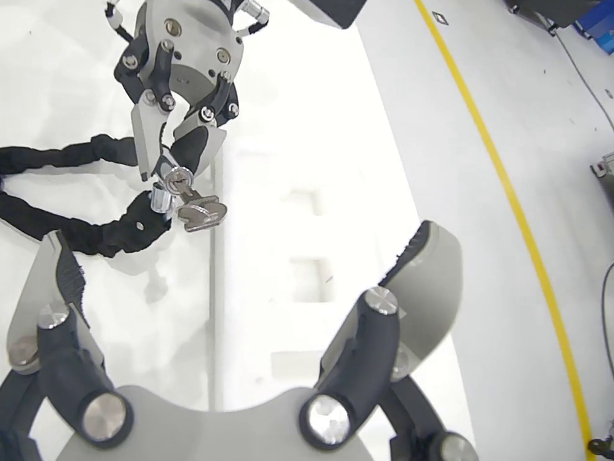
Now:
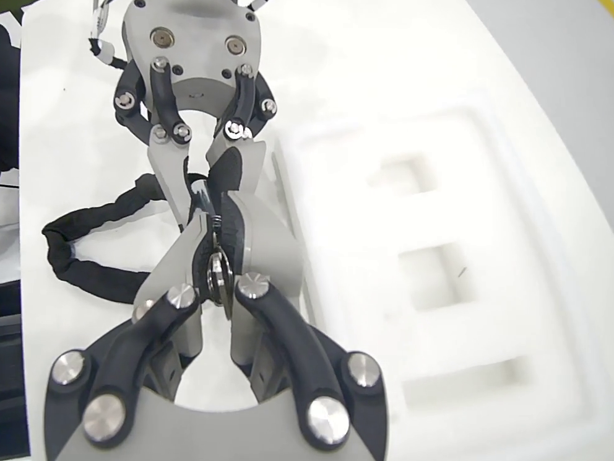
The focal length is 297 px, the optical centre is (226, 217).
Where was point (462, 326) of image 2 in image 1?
[321, 317]
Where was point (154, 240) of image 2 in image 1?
[91, 196]
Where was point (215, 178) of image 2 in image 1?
[180, 147]
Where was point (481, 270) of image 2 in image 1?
[342, 281]
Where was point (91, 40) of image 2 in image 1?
[109, 4]
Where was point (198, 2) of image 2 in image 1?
[205, 13]
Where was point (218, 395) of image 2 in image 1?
[114, 349]
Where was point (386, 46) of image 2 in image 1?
[317, 106]
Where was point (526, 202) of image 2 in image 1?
[381, 242]
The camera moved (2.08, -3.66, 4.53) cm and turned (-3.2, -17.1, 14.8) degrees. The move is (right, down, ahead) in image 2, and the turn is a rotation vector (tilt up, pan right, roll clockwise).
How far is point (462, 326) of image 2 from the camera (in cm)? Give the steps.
Match in image 1: (321, 317)
Lens distortion: too large to triangulate
Estimated depth ≈ 22.3 cm
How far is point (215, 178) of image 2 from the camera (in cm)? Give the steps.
Match in image 1: (180, 147)
Lens distortion: small
With the camera's turn undone = (180, 147) rotated by (3.2, 17.1, -14.8) degrees = (250, 133)
Parallax in y = 133 − 178 = -45 px
Pixels from centre = 133 − 217 = -84 px
Depth = (focal length × move down − pixels from centre × move ahead) / parallax = (297 × (-3.66) − (-84) × 4.53) / (-45) = (-1087.02 − (-380.52)) / (-45) = -706.5 / (-45) = 15.7 cm
